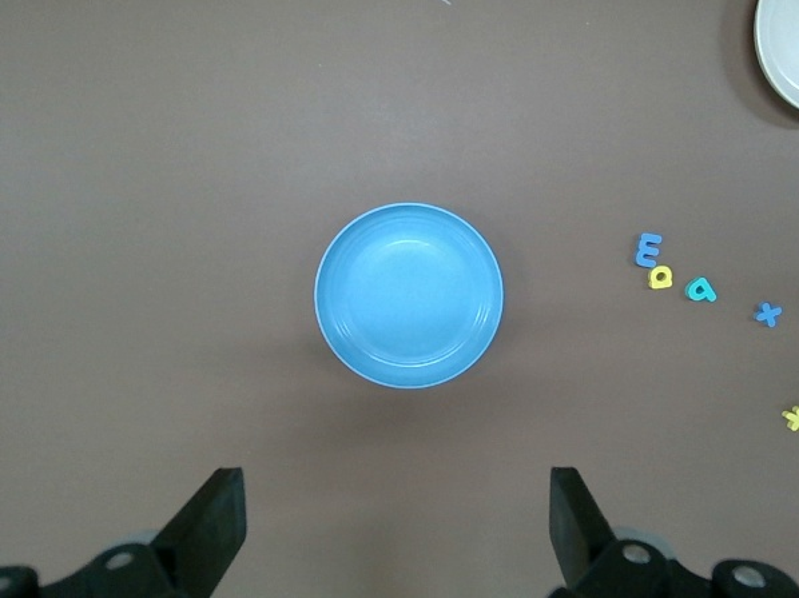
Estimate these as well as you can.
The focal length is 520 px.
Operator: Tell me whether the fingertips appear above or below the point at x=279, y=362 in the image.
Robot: The fingertips appear below the point at x=279, y=362 in the image.
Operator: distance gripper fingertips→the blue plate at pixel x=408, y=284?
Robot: I'd put it at 400 mm.
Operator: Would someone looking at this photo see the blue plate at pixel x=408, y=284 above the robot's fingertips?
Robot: Yes.
